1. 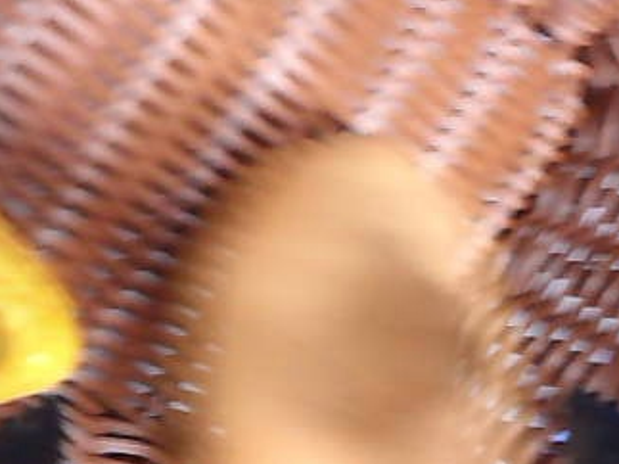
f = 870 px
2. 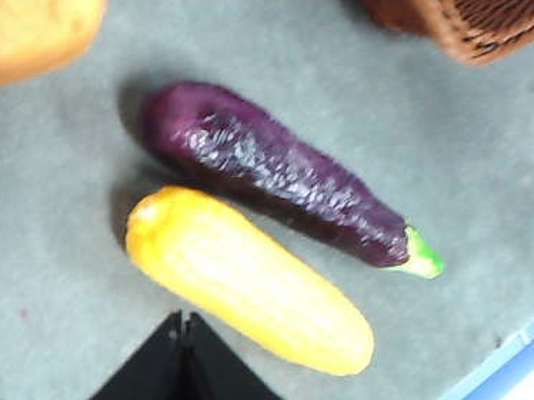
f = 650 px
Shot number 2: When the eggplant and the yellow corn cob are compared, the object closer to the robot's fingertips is the yellow corn cob.
